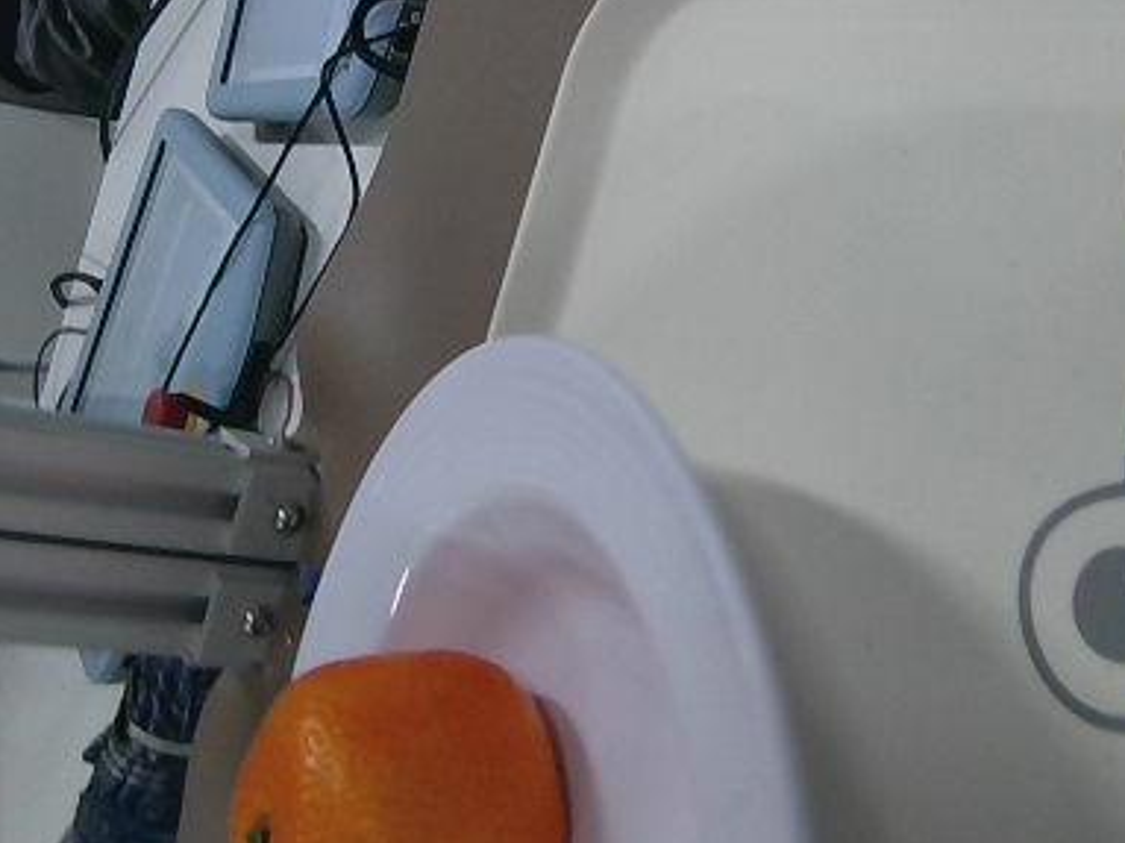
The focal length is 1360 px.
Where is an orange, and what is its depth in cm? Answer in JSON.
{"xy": [395, 812], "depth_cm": 23.1}
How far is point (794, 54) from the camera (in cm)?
28.6
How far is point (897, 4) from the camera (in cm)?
26.4
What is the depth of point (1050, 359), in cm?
21.9
